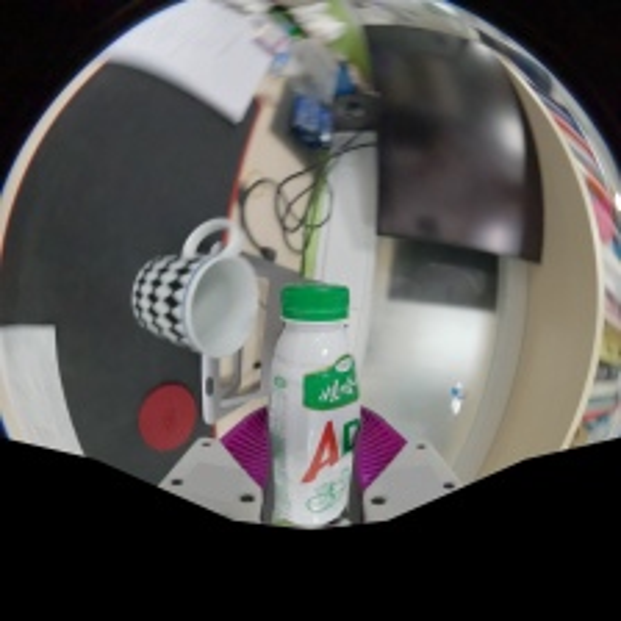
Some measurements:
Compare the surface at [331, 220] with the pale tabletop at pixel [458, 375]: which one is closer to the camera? pale tabletop at pixel [458, 375]
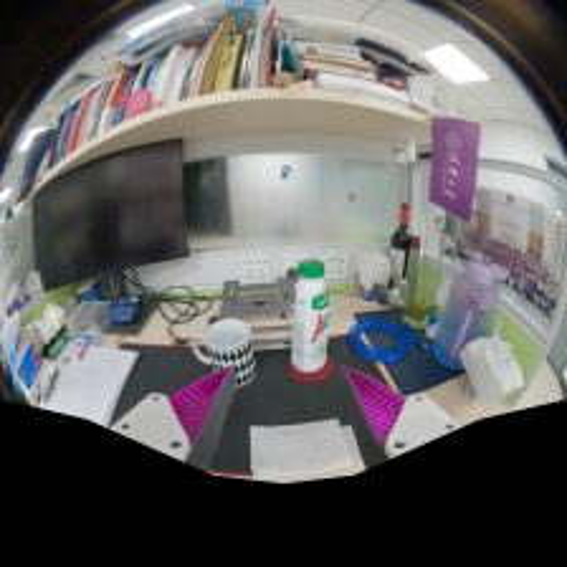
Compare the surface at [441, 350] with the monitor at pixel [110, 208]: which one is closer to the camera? surface at [441, 350]
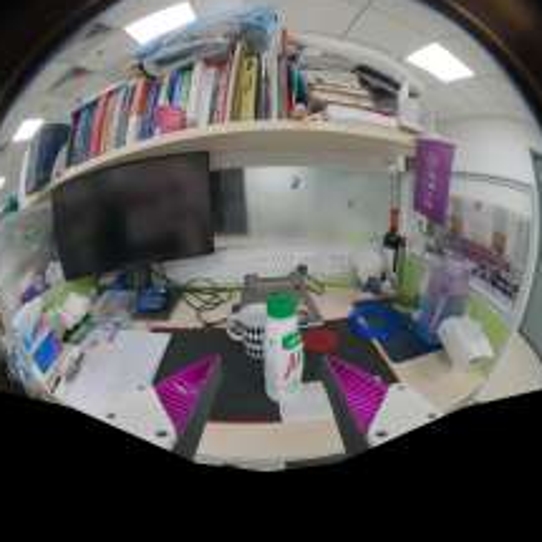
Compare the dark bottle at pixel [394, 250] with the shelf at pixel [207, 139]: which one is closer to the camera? shelf
